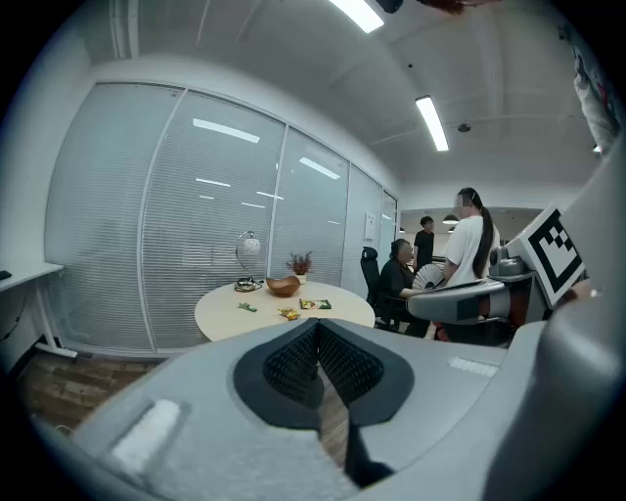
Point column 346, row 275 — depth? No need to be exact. 2.15 m
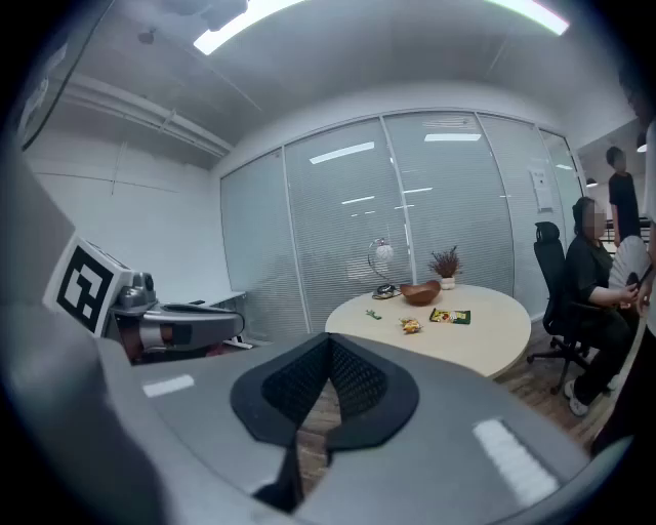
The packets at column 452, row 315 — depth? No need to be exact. 0.54 m
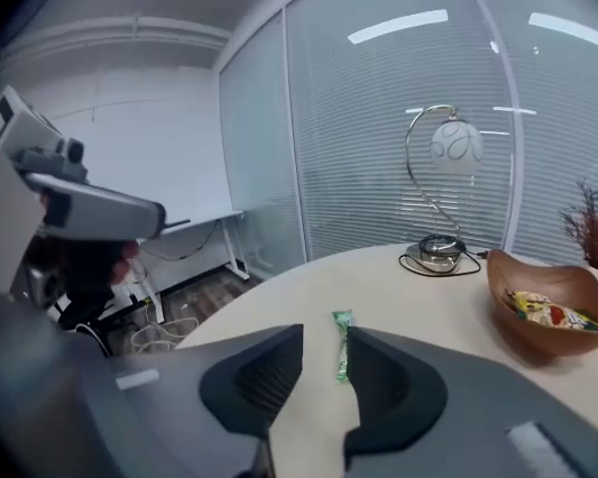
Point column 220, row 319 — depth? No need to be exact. 0.29 m
